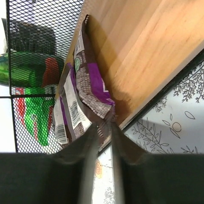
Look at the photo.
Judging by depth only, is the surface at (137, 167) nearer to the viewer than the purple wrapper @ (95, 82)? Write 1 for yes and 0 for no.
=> 1
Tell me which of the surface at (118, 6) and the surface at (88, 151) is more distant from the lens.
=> surface at (118, 6)
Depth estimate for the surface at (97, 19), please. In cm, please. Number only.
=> 17.8
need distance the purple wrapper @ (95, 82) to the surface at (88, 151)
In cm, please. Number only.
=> 9.1
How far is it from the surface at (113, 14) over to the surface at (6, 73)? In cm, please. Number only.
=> 22.2
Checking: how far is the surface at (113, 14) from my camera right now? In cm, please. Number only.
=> 15.4
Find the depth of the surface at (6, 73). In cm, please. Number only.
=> 28.9
